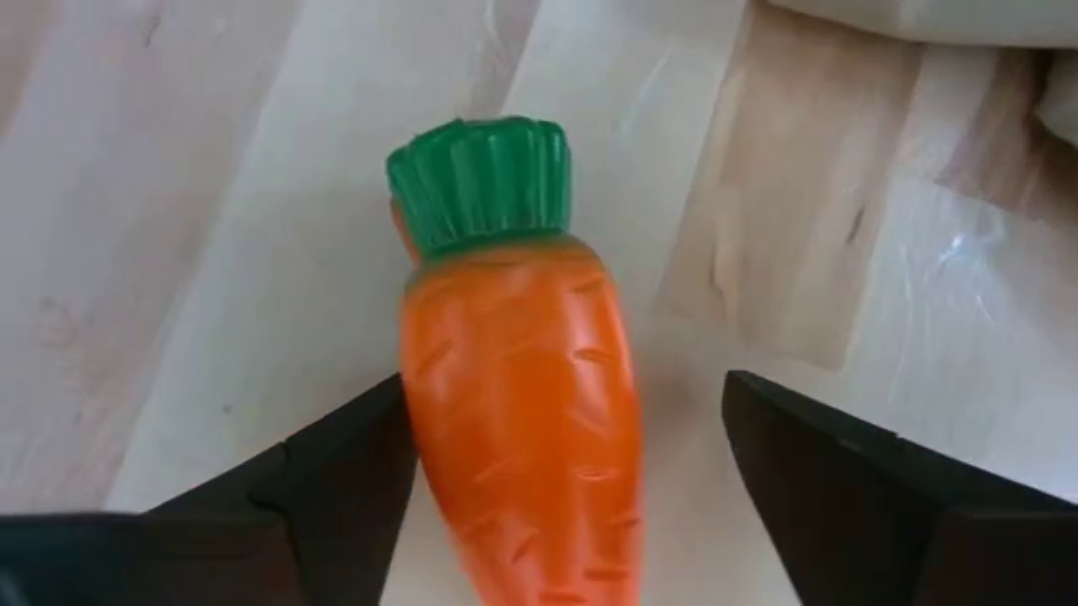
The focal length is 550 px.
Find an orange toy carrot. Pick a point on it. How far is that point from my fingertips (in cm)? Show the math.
Where the fingertips would meet: at (589, 396), depth ≈ 10.9 cm
Orange toy carrot: at (514, 404), depth ≈ 7.1 cm
Forward = object depth − fingertip depth = 7.1 − 10.9 = -3.8 cm
Right of the fingertips ≈ -1.3 cm
Down from the fingertips ≈ -0.5 cm
Total distance = √(forward² + right² + down²) = √((-3.8)² + (-1.3)² + (-0.5)²) = 4.0 cm
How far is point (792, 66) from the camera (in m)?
0.118
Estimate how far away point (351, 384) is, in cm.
10.6
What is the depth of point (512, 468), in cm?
7.1
